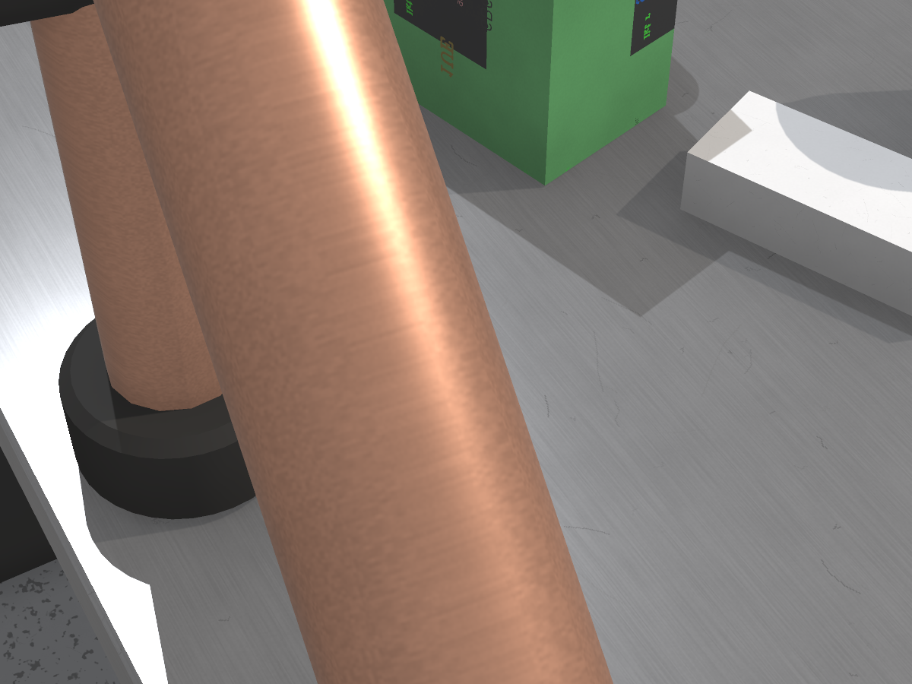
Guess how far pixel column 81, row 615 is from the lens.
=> 138.7 cm
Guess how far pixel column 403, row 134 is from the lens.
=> 23.3 cm
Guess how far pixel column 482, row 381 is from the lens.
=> 23.1 cm
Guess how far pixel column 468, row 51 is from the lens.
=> 58.6 cm
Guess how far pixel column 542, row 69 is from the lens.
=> 56.1 cm
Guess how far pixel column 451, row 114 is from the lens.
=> 61.4 cm
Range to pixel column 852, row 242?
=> 54.7 cm
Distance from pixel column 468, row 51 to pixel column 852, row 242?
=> 14.7 cm
